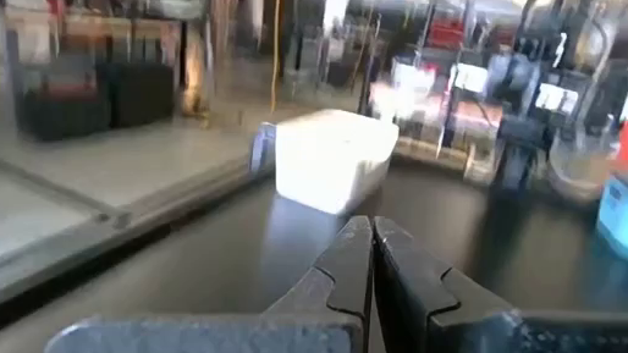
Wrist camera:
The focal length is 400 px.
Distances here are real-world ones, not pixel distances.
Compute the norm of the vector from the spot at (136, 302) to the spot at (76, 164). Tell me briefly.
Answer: About 274.2 cm, straight-line.
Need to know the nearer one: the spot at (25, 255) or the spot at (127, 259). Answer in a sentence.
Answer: The spot at (127, 259) is closest.
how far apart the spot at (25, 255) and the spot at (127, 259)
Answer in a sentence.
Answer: It's about 173.2 cm.
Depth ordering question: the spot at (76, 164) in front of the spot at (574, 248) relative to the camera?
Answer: nope
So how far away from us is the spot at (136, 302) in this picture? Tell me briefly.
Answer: Approximately 33.6 cm.
